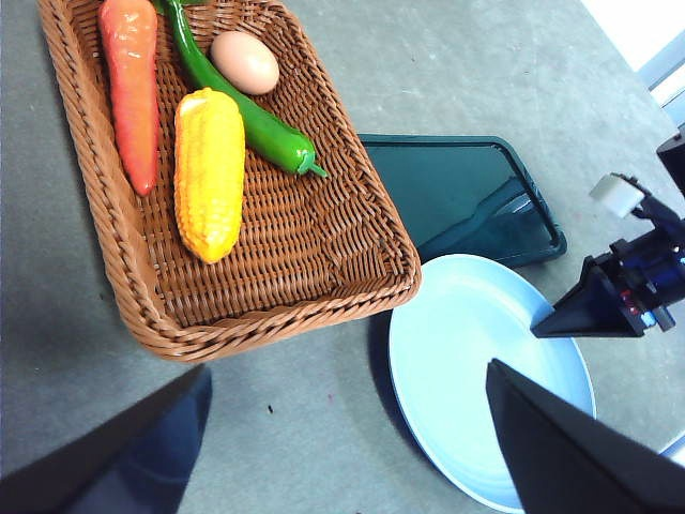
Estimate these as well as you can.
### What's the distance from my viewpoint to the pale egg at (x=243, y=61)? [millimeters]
391mm.

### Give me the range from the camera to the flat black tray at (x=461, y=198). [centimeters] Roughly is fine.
51cm.

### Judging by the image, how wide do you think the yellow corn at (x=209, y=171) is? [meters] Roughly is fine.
0.04m.

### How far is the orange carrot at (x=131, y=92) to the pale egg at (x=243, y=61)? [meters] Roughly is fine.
0.10m.

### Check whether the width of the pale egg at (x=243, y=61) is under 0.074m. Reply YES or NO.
YES.

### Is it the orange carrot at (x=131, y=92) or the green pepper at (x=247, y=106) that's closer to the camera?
The orange carrot.

